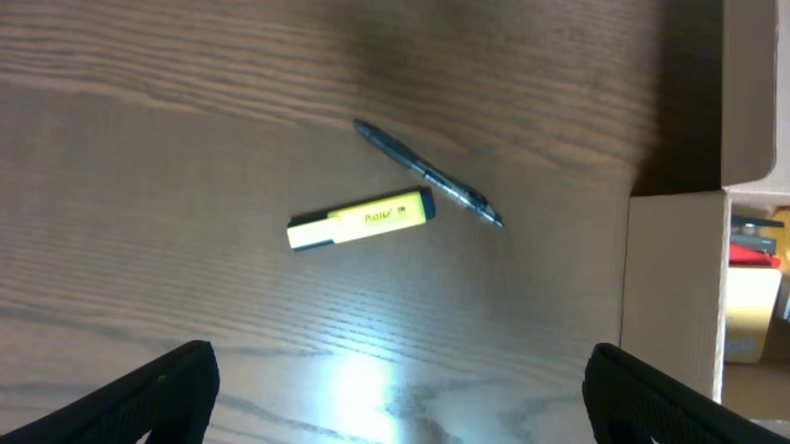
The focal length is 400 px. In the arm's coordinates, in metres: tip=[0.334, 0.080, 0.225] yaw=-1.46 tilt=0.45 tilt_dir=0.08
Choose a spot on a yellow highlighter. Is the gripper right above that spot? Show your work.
Yellow highlighter: pixel (399, 211)
Spot straight below the gripper: (391, 261)
Offset right in the image: about 0.006 m
Offset up in the image: about 0.041 m
Image right, in the arm's axes = (cos(yaw), sin(yaw)) = (cos(-1.46), sin(-1.46)) = (0.111, -0.994)
Image up, in the arm's axes = (-sin(yaw), cos(yaw)) = (0.994, 0.111)
Move = offset right * image right + offset up * image up = 0.006 * (0.111, -0.994) + 0.041 * (0.994, 0.111) = (0.041, -0.001) m
New position = tip + move = (0.334, 0.080) + (0.041, -0.001) = (0.375, 0.079) m
Length of the move = sqrt(0.041^2 + (-0.001)^2) = 0.041 m
Lined up (within 0.02 m)? 0.041 >= 0.02, so no
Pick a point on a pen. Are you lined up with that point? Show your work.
Pen: pixel (385, 142)
Spot straight below the gripper: (391, 261)
Offset right in the image: about -0.006 m
Offset up in the image: about 0.095 m
Image right, in the arm's axes = (cos(yaw), sin(yaw)) = (cos(-1.46), sin(-1.46)) = (0.111, -0.994)
Image up, in the arm's axes = (-sin(yaw), cos(yaw)) = (0.994, 0.111)
Move = offset right * image right + offset up * image up = -0.006 * (0.111, -0.994) + 0.095 * (0.994, 0.111) = (0.094, 0.017) m
New position = tip + move = (0.334, 0.080) + (0.094, 0.017) = (0.428, 0.097) m
Length of the move = sqrt(0.094^2 + 0.017^2) = 0.096 m
Lined up (within 0.02 m)? 0.096 >= 0.02, so no
